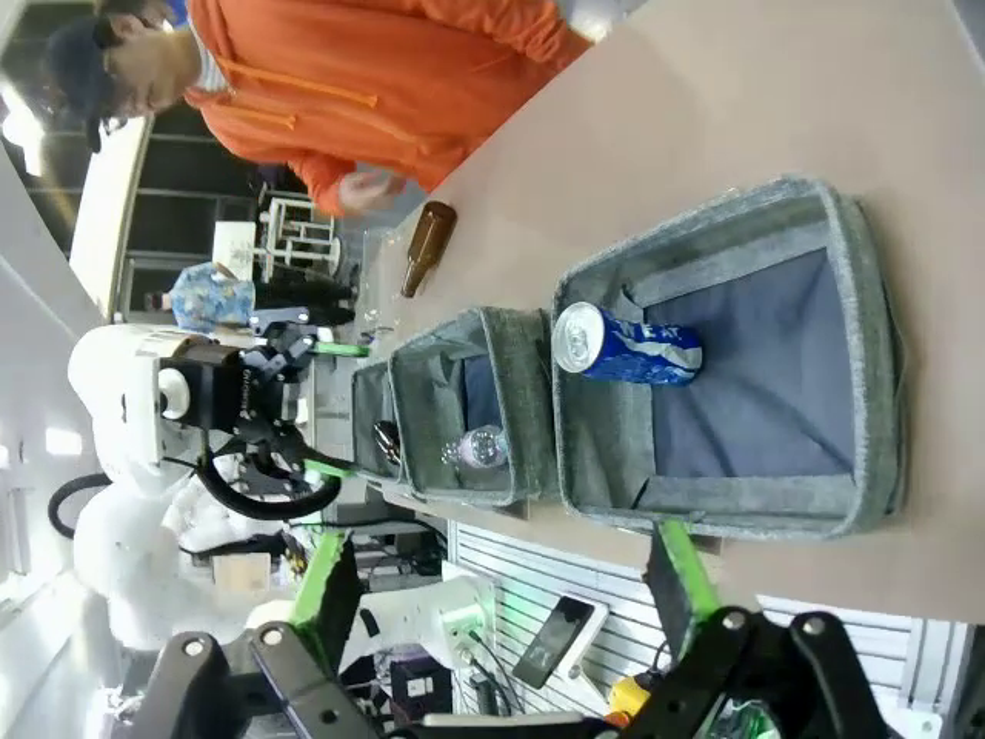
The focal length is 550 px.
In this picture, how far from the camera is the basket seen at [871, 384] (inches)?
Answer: 10.3 inches
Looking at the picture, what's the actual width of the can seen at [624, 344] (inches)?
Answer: 1.8 inches
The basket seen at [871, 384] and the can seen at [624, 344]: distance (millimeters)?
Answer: 180 millimeters
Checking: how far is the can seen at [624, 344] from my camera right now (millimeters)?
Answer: 393 millimeters
